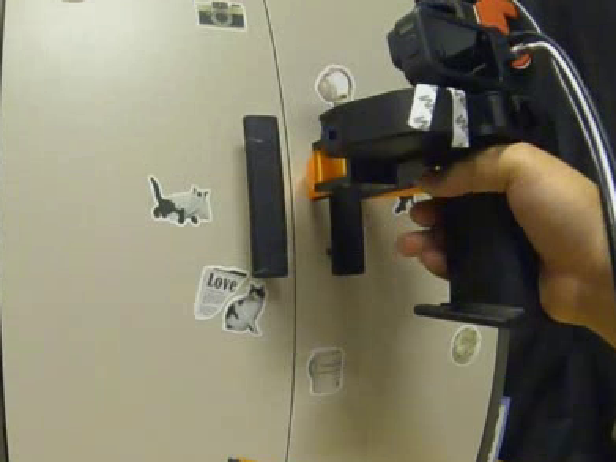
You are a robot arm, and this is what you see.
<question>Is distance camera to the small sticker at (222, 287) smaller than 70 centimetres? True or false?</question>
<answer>True.</answer>
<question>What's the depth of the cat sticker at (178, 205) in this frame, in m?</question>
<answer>0.396 metres.</answer>
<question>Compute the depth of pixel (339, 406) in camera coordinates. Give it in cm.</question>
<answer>45.5 centimetres.</answer>
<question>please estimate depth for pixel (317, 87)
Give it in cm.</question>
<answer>46.0 centimetres.</answer>
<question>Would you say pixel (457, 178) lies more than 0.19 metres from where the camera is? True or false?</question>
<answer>True.</answer>
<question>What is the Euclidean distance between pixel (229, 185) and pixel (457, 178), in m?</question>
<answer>0.206 metres.</answer>
